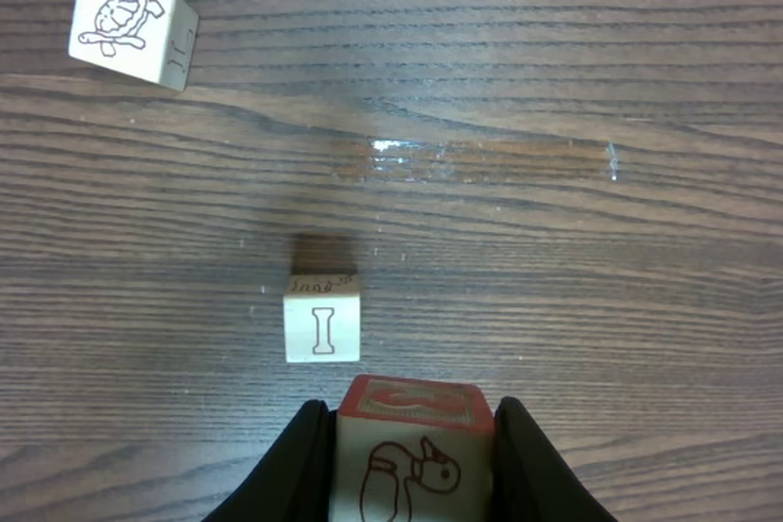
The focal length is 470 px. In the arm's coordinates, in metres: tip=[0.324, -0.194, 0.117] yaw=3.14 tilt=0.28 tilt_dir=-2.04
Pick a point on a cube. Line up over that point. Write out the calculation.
Cube: at (415, 425)
Going straight down, the gripper lands at: (394, 428)
Offset right in the picture ≈ 0.002 m
Offset up in the picture ≈ 0.008 m
Picture right, in the arm's axes = (cos(yaw), sin(yaw)) = (cos(3.14), sin(3.14)) = (-1.000, 0.002)
Picture up, in the arm's axes = (-sin(yaw), cos(yaw)) = (-0.002, -1.000)
Move = offset right × picture right + offset up × picture up = 0.002 × (-1.000, 0.002) + 0.008 × (-0.002, -1.000) = (-0.002, -0.008) m
Target = tip + move = (0.324, -0.194) + (-0.002, -0.008) = (0.322, -0.202) m
Length of the move = √((-0.002)² + (-0.008)²) = 0.008 m
Lined up already (within 0.02 m)? 0.008 < 0.02, so yes
